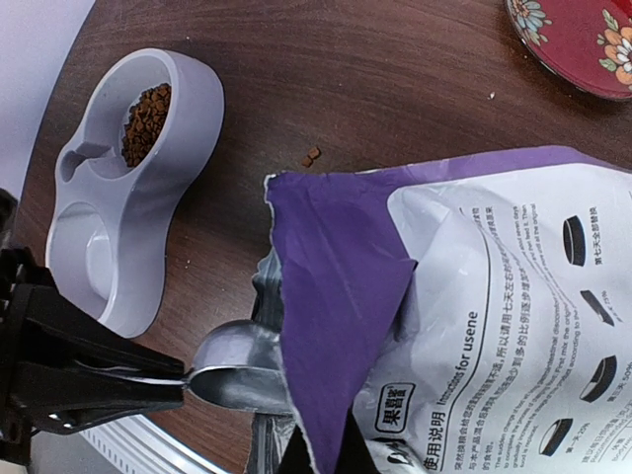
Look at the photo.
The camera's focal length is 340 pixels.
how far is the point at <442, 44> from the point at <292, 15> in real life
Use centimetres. 14.3 centimetres.
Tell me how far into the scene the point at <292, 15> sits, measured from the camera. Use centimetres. 27.1 centimetres.
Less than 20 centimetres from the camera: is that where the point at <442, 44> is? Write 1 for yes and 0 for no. 0
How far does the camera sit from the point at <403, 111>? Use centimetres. 24.4 centimetres.
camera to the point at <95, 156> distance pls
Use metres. 0.291 metres.
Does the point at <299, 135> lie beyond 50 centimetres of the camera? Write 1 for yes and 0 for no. 0
